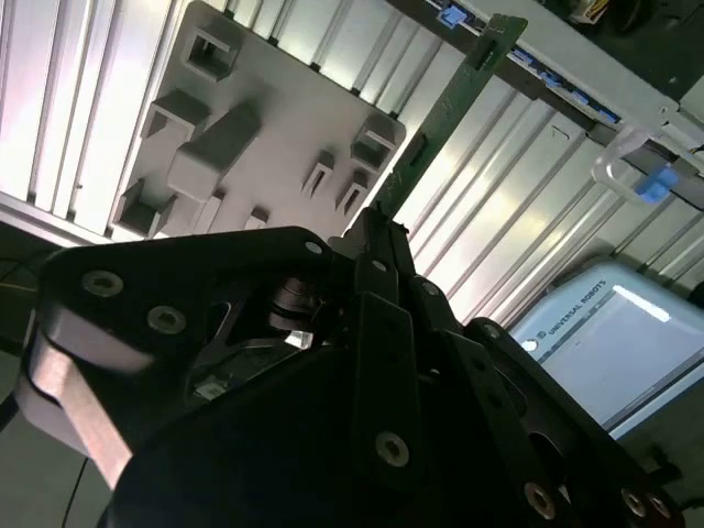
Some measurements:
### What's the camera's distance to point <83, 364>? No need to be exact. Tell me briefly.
The z-distance from the camera to point <83, 364> is 70 mm.

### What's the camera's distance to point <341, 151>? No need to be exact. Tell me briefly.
The z-distance from the camera to point <341, 151> is 401 mm.

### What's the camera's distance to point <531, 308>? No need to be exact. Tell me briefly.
The z-distance from the camera to point <531, 308> is 473 mm.

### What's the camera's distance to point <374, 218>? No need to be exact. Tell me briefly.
The z-distance from the camera to point <374, 218> is 163 mm.

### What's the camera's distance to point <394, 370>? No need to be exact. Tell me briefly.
The z-distance from the camera to point <394, 370> is 82 mm.

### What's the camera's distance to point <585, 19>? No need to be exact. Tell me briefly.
The z-distance from the camera to point <585, 19> is 312 mm.

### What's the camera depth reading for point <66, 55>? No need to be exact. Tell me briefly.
Point <66, 55> appears at a camera distance of 370 mm.

